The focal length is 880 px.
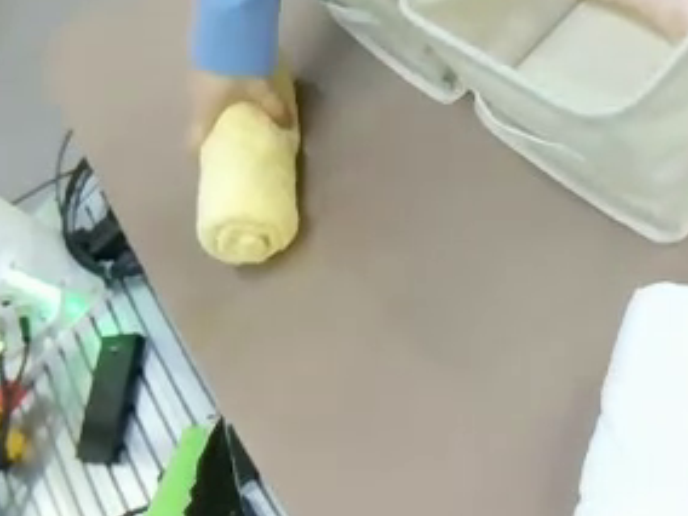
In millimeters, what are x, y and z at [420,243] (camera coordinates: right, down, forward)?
(58, -11, 665)

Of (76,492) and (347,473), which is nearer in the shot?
(347,473)

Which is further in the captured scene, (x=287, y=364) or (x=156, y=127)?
(x=156, y=127)

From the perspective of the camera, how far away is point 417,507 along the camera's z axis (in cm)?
57.3

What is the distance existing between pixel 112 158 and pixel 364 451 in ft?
1.56

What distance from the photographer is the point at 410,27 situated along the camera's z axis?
62.4 cm

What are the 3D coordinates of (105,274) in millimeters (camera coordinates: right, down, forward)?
(-299, 23, 1074)

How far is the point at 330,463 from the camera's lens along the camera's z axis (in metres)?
0.62

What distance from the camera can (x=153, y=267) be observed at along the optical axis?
813mm

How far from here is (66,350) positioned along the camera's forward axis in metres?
1.05

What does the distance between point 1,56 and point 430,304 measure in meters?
3.20

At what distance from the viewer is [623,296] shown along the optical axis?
55.9cm

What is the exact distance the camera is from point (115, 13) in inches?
42.28

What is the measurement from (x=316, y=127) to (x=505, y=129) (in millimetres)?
228

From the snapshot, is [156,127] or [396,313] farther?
[156,127]

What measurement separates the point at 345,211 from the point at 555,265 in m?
0.20

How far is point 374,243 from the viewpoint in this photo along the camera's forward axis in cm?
69.0

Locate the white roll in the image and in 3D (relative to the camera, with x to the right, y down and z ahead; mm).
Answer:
[660, 476], at (161, 115, 426)
